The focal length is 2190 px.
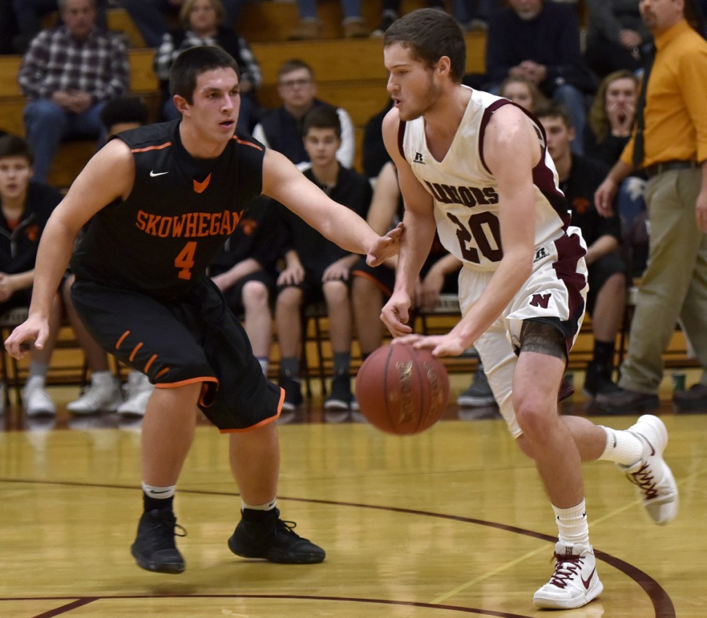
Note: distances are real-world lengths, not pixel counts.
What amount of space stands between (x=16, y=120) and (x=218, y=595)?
14.6 meters

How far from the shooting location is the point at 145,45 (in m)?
22.1

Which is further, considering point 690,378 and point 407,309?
point 690,378

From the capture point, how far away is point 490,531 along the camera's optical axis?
27.8 feet

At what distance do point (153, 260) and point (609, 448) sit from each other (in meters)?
1.73

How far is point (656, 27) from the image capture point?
12.9 m

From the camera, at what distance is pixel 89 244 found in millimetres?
7879

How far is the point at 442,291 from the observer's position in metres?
15.5

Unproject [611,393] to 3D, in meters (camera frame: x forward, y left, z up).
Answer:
(13.92, -1.64, -0.54)

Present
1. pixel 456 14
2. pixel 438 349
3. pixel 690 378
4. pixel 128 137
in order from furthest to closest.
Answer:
1. pixel 456 14
2. pixel 690 378
3. pixel 128 137
4. pixel 438 349

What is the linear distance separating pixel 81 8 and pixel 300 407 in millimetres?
5549

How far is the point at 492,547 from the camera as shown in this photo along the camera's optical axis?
804 cm

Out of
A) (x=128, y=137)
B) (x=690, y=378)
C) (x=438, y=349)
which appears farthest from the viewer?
(x=690, y=378)

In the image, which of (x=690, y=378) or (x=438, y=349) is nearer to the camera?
(x=438, y=349)

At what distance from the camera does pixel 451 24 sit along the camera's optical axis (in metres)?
6.72

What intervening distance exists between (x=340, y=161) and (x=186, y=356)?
959 centimetres

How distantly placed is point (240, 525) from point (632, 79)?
880cm

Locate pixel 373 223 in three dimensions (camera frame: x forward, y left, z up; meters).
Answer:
(14.62, -0.13, 0.57)

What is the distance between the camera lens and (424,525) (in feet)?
28.8

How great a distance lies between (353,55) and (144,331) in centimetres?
1418

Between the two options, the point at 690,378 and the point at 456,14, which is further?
the point at 456,14

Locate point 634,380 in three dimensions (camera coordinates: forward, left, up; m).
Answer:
(13.69, -1.75, -0.44)

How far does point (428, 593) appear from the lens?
6953mm
